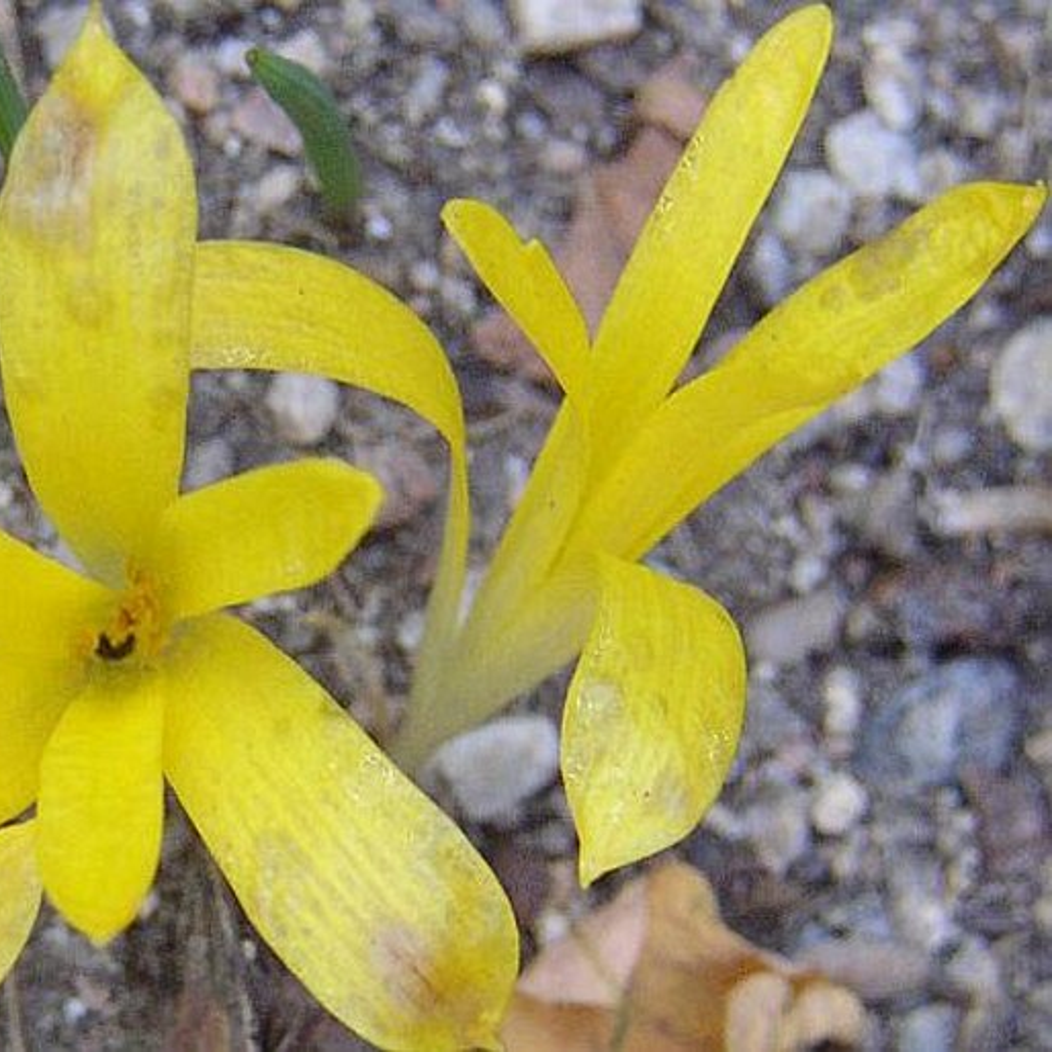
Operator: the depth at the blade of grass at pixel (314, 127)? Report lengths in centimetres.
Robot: 17.4
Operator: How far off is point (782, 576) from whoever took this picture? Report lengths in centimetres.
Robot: 19.1
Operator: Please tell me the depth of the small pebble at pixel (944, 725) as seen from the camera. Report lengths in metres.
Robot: 0.188
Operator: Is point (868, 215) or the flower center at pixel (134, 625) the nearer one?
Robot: flower center at pixel (134, 625)
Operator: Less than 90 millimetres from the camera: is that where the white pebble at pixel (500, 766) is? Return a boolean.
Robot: False
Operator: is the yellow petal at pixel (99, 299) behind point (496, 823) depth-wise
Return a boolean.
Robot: False
